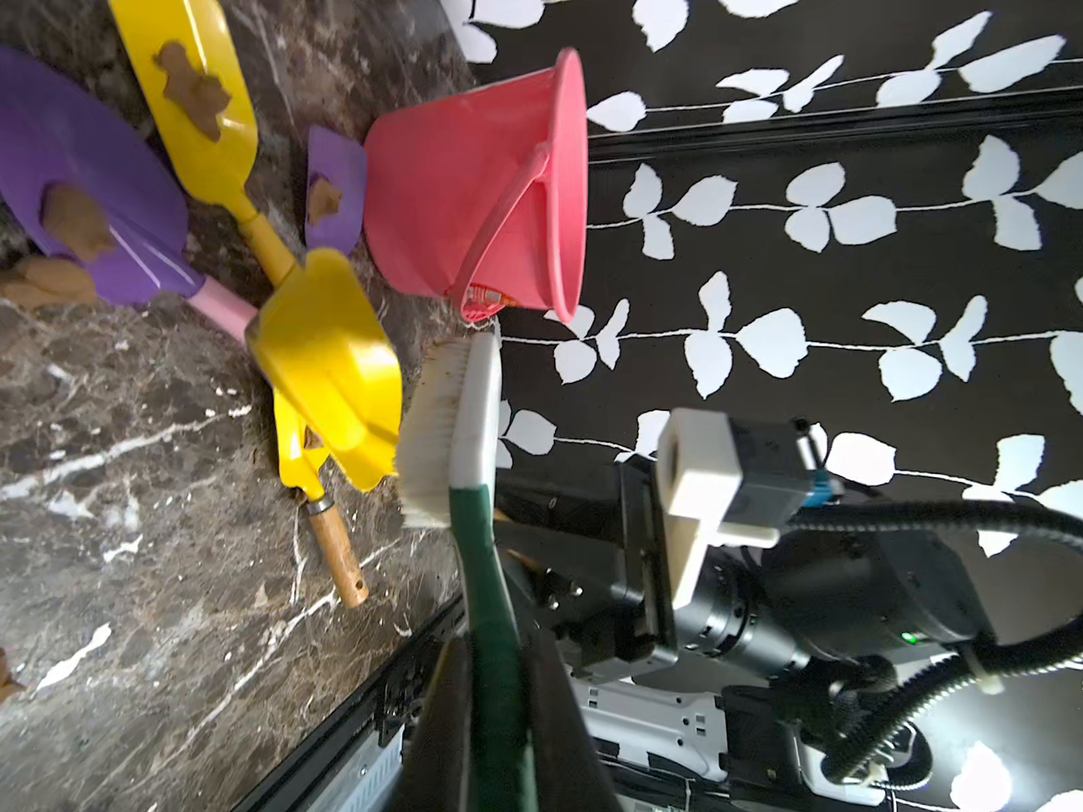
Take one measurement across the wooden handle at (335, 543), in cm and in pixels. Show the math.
True size ~ 7.8 cm
Endpoints: (323, 510), (359, 605)
Apparent size = sqrt((359 - 323)**2 + (605 - 510)**2) = 102 px
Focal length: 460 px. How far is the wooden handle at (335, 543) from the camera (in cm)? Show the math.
Distance = focal length * true size / apparent size = 460 * 7.8 / 102 = 35.2 cm
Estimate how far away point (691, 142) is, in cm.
80.2
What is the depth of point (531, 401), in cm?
88.0
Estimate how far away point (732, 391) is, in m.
0.777
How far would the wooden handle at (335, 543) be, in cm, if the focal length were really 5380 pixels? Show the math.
Distance = focal length * true size / apparent size = 5380 * 7.8 / 102 = 411.4 cm
